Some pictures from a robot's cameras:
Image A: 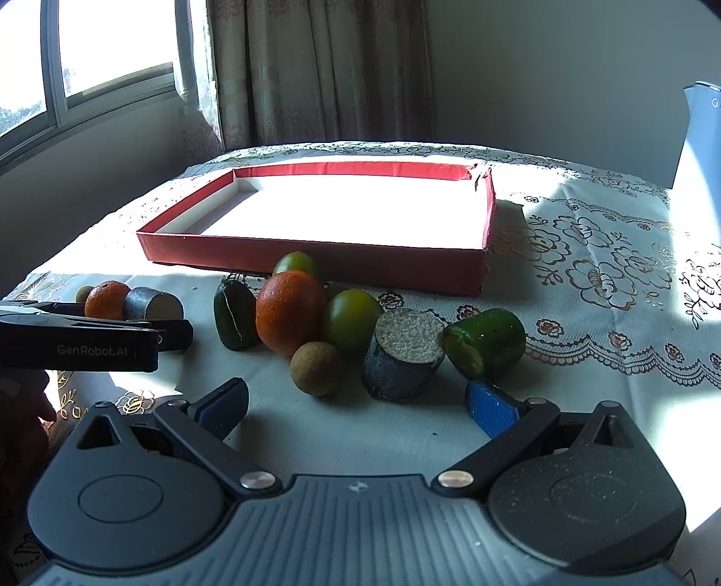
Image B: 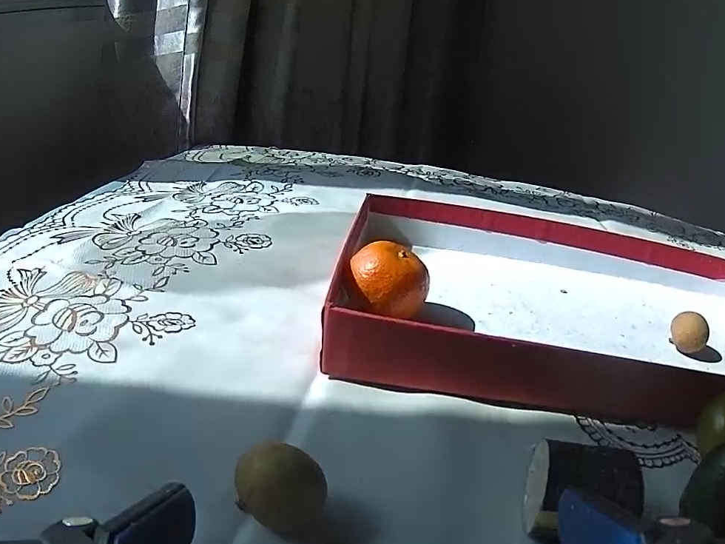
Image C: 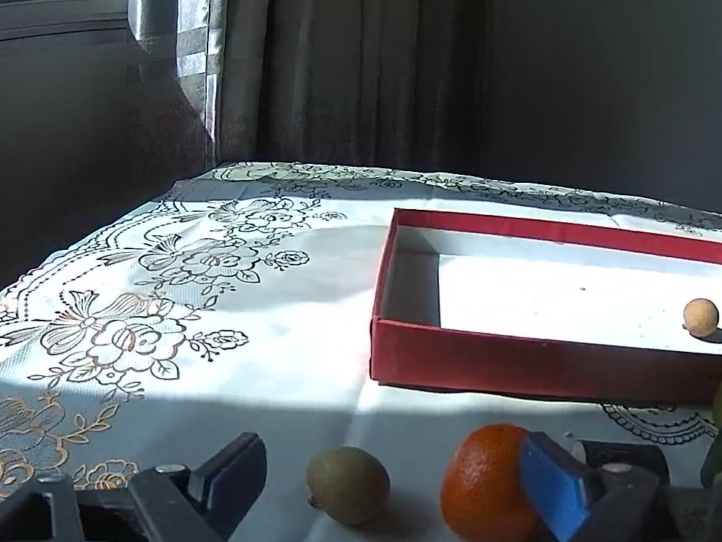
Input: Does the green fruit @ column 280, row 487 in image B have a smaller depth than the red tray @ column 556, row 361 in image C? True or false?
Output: true
